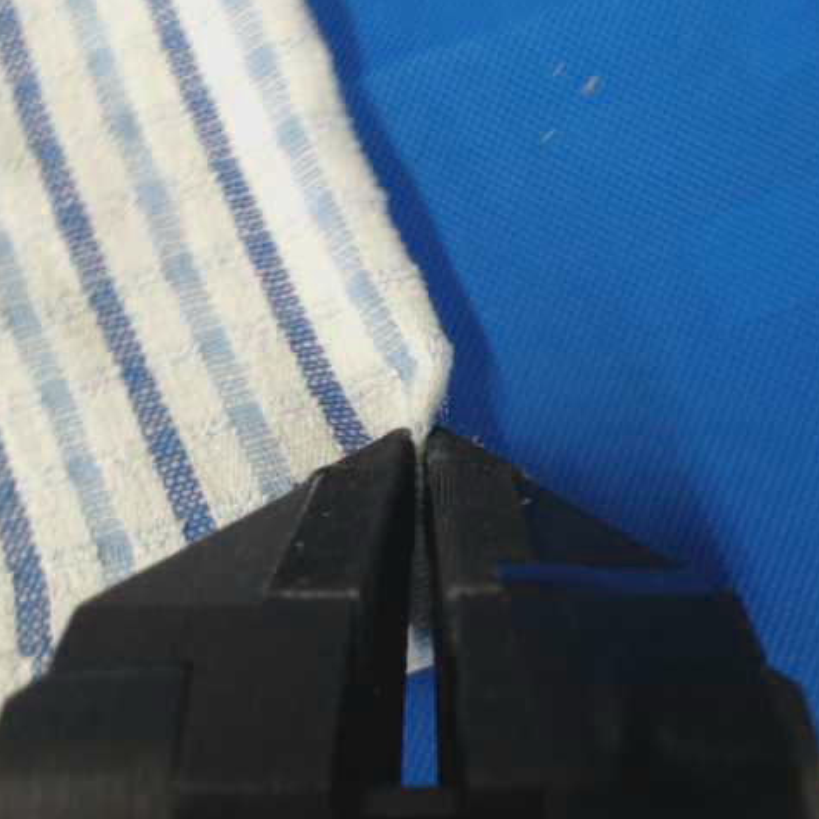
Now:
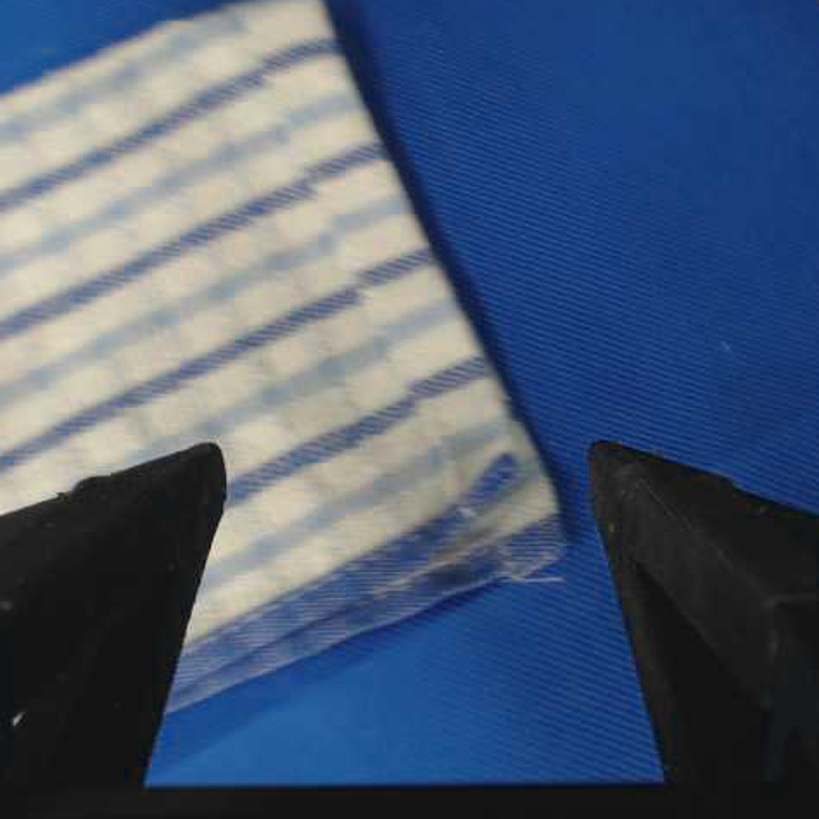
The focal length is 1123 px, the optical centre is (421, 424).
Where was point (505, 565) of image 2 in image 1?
out of view
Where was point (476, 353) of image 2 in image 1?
out of view
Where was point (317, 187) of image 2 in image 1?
out of view
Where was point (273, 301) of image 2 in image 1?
out of view
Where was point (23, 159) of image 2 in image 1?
out of view
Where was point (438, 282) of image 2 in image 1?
out of view
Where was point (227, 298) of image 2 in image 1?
out of view
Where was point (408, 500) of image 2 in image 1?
out of view
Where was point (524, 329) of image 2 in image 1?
out of view
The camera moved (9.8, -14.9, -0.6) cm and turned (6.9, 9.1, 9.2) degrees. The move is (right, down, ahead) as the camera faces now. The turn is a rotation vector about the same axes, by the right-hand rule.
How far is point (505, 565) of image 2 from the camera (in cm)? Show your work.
Same point in image 1: out of view, so can't triangulate
Depth by eye ≈ 21.6 cm
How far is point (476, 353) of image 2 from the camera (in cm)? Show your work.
Same point in image 1: out of view, so can't triangulate
Depth by eye ≈ 23.0 cm
